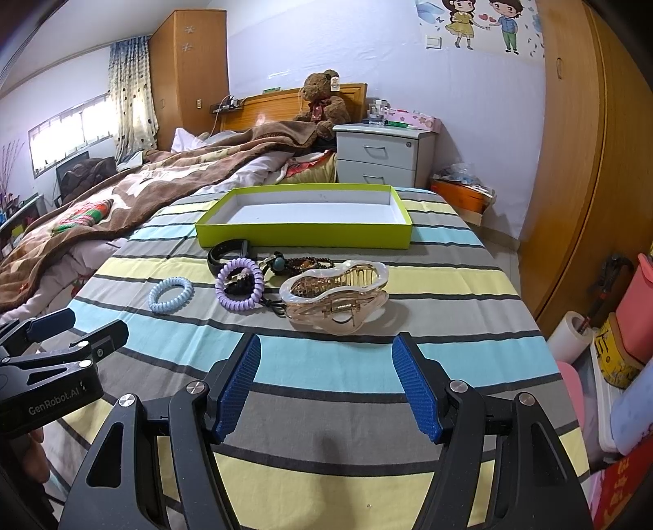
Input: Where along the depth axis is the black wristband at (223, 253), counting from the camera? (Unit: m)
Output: 0.30 metres
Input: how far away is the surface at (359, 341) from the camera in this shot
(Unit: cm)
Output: 19 centimetres
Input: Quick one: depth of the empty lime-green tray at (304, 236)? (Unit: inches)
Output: 12 inches
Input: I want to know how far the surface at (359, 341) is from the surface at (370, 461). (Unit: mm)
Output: 94 millimetres
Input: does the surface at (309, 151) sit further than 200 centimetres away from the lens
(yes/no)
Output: no
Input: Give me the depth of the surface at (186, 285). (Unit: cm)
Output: 24 centimetres
